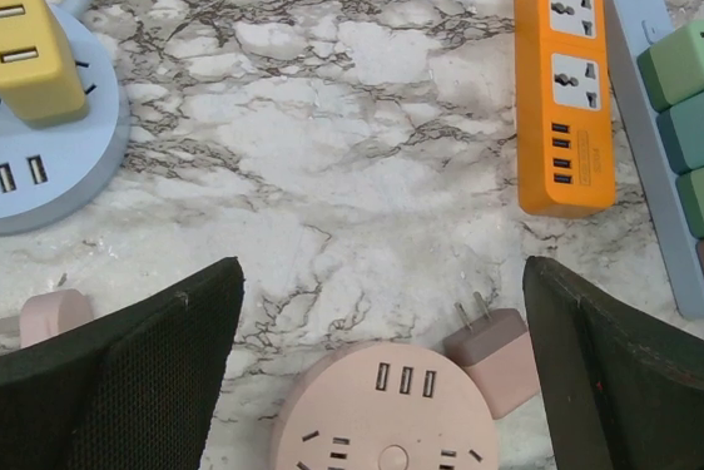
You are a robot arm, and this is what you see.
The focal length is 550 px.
Pulling the plug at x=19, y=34 toward the side edge of the photo it's farthest from: right or left?
A) right
B) left

A

Shifting the plug which way, right or left in the camera view, would widen the horizontal gap between it and the orange power strip?
A) left
B) right

A

Judging sizes from this photo as if everything were the same distance away, would you underestimate or overestimate the size of the plug relative to the orange power strip?
A) overestimate
B) underestimate

A

If a marble started at the orange power strip and rolled straight toward the left edge of the photo, would it cross the photo's centre line?
A) yes
B) no

A

In a re-render with exponential distance fog, which would show stronger contrast, the plug or the orange power strip?
A) the plug
B) the orange power strip

A

